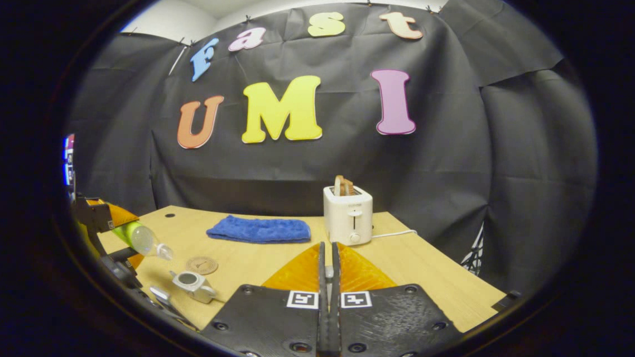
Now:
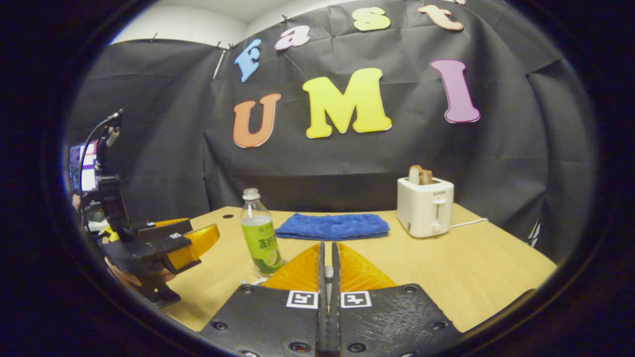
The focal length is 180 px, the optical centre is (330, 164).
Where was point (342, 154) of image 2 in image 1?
[273, 160]
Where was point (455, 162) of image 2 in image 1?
[386, 172]
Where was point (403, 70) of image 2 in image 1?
[343, 78]
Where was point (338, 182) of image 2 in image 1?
[267, 188]
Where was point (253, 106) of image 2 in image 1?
[197, 107]
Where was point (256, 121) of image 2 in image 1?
[198, 122]
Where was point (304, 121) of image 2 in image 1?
[242, 125]
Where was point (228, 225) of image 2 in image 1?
[169, 224]
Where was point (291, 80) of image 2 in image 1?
[236, 83]
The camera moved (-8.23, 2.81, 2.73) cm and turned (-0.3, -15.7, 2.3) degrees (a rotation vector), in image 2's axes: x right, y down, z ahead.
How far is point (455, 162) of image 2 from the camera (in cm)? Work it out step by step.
Same point in image 1: (386, 172)
Lens distortion: too large to triangulate
Depth ≈ 54.3 cm
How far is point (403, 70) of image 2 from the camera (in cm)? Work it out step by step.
Same point in image 1: (343, 78)
Lens distortion: too large to triangulate
Depth ≈ 60.0 cm
